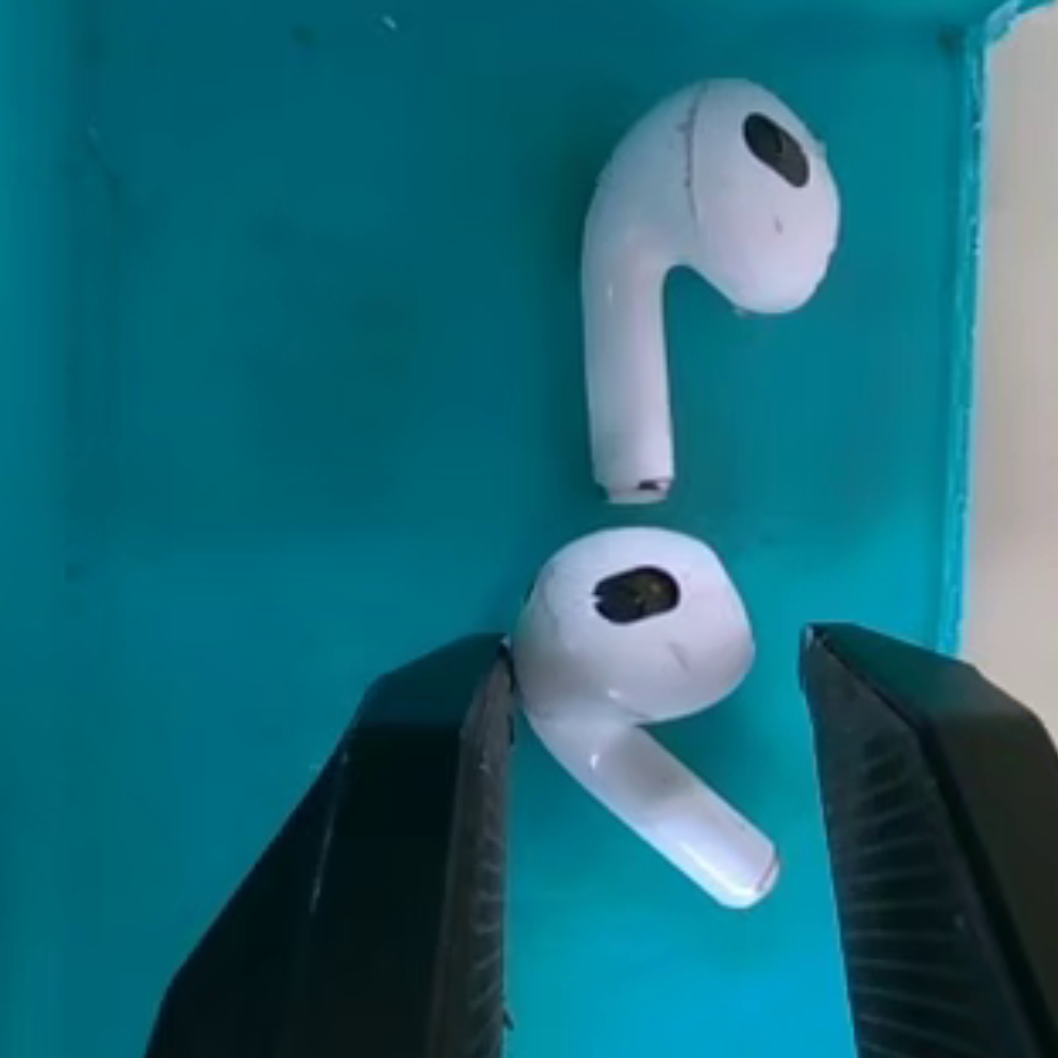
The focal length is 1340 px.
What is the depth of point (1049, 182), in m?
0.13
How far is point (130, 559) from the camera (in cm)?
11.2
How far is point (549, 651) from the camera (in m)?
0.10
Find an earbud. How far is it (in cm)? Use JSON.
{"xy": [634, 634], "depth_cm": 10.0}
